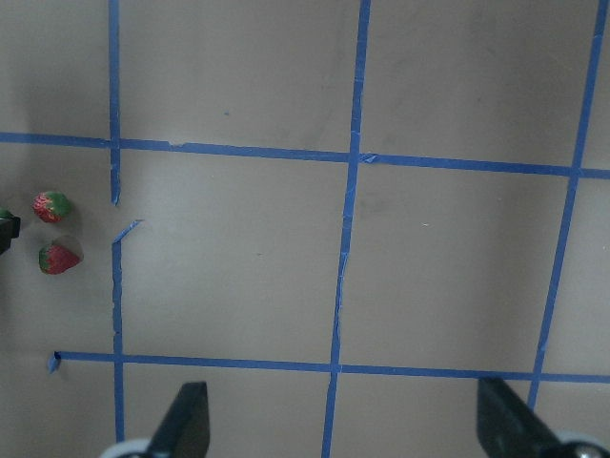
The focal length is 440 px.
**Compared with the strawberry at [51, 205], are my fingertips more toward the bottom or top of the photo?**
Bottom.

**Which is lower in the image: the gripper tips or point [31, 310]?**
The gripper tips.

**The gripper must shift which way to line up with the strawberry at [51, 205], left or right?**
left

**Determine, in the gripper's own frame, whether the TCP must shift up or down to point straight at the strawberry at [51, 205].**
Up.

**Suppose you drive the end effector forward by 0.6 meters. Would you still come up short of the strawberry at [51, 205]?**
No.

